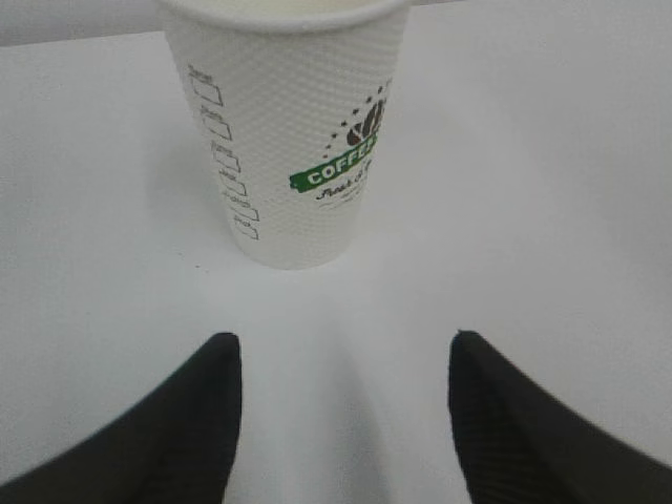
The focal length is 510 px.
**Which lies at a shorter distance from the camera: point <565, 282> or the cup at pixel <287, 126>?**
The cup at pixel <287, 126>

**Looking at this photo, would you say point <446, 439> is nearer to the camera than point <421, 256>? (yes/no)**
Yes

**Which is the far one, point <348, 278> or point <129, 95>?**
Point <129, 95>

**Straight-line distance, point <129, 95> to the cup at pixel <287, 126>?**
192 mm

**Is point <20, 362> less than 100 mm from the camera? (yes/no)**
No

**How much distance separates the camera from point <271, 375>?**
191 mm

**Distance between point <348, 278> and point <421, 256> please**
36 mm

